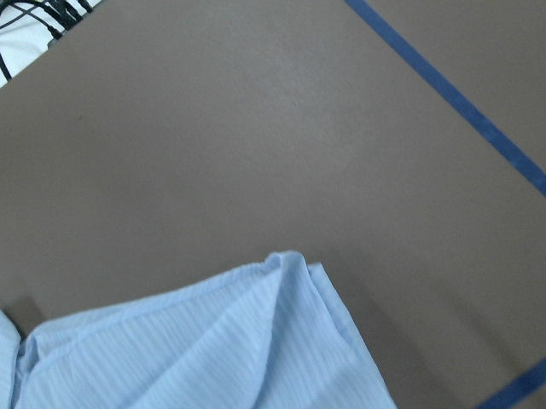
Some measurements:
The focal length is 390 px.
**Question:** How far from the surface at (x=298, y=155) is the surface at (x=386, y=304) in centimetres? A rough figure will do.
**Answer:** 11 centimetres

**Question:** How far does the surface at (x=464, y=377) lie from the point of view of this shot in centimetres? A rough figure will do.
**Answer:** 21 centimetres

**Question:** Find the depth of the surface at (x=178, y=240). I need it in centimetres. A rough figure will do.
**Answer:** 27 centimetres

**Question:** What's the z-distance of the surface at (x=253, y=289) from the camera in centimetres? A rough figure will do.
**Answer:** 24 centimetres

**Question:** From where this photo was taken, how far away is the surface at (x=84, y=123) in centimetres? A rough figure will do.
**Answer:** 31 centimetres

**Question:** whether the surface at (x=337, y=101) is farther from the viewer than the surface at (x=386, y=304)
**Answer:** yes

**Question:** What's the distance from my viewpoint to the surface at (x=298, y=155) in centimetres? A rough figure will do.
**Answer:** 27 centimetres

